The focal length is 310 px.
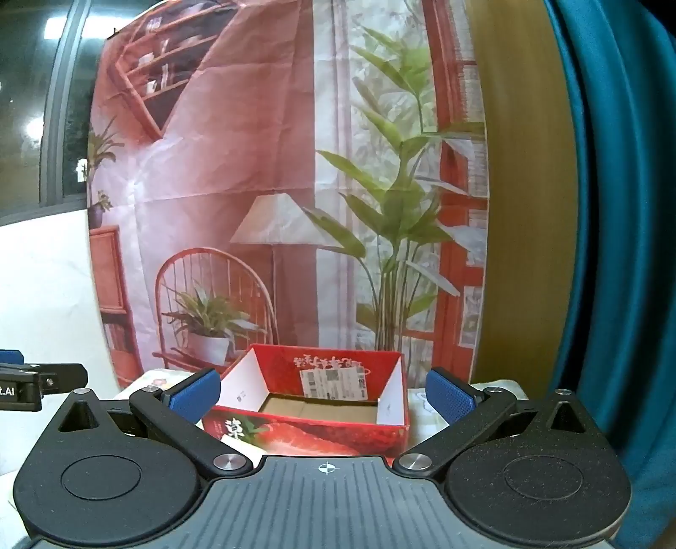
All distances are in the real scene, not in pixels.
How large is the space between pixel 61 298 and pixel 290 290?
987mm

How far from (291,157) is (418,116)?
11.96 inches

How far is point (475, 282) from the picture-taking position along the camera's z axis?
645mm

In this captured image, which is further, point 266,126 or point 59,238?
point 59,238

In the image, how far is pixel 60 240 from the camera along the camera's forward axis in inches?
36.15

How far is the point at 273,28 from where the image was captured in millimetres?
586

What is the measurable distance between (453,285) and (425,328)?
121 millimetres

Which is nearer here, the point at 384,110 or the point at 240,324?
the point at 384,110

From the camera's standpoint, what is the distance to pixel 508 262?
0.610 metres

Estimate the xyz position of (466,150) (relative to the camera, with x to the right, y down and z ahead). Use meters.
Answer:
(0.309, -0.308, 0.577)

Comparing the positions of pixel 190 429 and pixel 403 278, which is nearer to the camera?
pixel 190 429

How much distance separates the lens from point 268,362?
2.077ft

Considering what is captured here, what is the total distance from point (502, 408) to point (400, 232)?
624mm

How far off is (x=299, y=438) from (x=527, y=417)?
401mm

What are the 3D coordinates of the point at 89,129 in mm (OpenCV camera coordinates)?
(-862, -610, 807)

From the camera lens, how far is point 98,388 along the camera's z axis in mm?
1079

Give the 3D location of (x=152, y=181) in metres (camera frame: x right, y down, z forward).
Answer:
(-0.499, -0.331, 0.790)

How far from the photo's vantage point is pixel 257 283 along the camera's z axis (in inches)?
30.97

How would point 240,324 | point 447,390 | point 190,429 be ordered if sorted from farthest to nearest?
point 240,324 > point 447,390 > point 190,429

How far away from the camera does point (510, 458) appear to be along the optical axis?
0.051m

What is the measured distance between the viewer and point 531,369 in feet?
2.071

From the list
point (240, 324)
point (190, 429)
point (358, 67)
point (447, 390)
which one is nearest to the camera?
point (190, 429)
